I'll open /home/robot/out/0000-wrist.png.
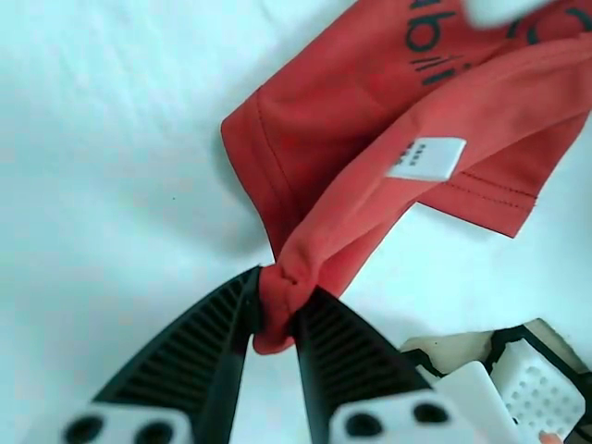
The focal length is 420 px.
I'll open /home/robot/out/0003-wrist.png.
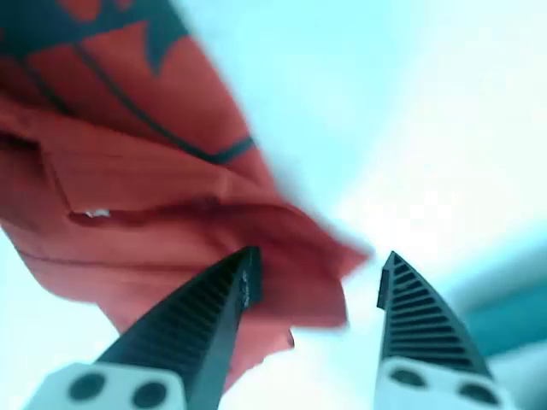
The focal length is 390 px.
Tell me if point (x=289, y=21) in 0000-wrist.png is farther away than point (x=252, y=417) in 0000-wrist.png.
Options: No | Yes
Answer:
No
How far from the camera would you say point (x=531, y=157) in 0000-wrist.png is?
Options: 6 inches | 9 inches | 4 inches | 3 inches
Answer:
6 inches
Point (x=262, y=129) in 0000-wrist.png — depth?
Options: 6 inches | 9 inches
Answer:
6 inches
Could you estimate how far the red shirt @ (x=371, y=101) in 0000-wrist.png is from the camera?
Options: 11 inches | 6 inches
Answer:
6 inches
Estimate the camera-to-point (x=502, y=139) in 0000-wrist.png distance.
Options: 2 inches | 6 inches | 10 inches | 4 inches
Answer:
6 inches
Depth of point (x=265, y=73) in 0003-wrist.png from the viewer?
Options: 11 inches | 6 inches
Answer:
6 inches
